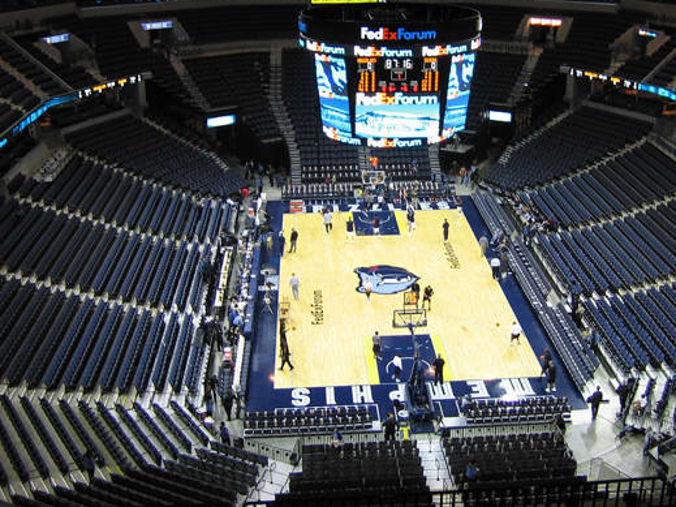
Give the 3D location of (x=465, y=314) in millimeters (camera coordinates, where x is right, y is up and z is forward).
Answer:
(4156, -1991, 26021)

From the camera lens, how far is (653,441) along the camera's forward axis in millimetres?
18339

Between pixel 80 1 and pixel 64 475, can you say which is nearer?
pixel 64 475

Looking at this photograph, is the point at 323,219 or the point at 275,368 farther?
the point at 323,219

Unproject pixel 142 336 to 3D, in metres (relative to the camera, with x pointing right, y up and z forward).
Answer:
(-5.53, -2.36, 23.27)

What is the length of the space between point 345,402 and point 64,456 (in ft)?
24.2

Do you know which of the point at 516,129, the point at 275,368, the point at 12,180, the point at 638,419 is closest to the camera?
the point at 638,419

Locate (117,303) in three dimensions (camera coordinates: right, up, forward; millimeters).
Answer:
(-6582, -1478, 24613)

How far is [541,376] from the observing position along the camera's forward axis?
2256 cm

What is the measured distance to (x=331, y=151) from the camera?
128 feet

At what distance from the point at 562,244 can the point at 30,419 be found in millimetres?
18821

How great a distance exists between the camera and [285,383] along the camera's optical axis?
22.6m

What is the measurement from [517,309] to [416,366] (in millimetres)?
5810

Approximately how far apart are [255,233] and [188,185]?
443 cm

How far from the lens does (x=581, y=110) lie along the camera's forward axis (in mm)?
38316

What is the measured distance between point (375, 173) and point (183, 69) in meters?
11.4

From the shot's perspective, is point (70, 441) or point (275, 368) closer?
point (70, 441)

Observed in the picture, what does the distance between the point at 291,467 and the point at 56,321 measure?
824cm

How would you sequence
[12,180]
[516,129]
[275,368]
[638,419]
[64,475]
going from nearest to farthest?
[64,475] < [638,419] < [275,368] < [12,180] < [516,129]

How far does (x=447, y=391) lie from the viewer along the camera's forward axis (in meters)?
21.9

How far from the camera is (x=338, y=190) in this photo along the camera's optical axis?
36604 mm

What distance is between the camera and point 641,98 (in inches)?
1459

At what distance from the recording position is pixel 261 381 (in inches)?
898
